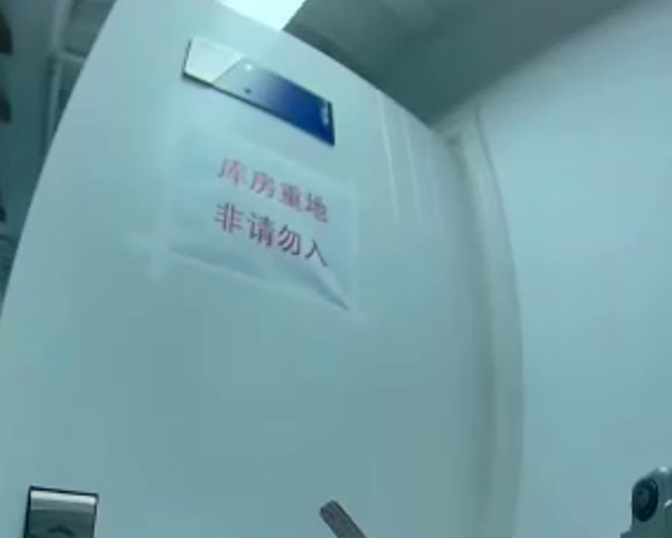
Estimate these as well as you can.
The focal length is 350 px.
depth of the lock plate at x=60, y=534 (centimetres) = 18.9
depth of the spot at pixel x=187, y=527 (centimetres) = 27.9
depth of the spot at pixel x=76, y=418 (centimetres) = 24.8
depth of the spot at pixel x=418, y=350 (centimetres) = 62.5
